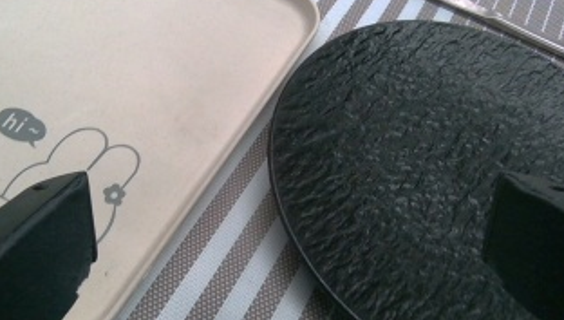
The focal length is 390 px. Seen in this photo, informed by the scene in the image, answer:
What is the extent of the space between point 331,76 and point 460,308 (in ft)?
0.45

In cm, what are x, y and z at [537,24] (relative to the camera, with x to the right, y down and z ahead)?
(19.2, -10.3, 31.1)

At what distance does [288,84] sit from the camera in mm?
222

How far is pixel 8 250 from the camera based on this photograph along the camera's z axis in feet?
0.19

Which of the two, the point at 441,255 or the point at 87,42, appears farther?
the point at 87,42

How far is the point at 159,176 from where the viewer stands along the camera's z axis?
0.688 feet

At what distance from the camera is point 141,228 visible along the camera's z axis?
195 millimetres

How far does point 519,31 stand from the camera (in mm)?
299

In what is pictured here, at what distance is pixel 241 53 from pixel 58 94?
4.57 inches

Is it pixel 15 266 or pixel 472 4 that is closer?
pixel 15 266

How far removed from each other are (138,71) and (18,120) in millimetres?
74

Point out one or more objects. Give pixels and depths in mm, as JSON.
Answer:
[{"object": "knife", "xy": [492, 13], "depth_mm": 304}, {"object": "tray", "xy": [49, 33], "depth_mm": 246}, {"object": "plate", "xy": [427, 169], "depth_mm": 223}]

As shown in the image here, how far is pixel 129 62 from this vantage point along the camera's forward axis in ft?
0.80

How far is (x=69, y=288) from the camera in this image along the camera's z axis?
77 millimetres

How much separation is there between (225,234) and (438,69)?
0.17 m

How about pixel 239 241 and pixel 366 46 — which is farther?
pixel 366 46

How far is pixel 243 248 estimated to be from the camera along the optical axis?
0.651 ft

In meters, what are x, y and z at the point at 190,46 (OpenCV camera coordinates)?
(-0.061, -0.076, 0.256)
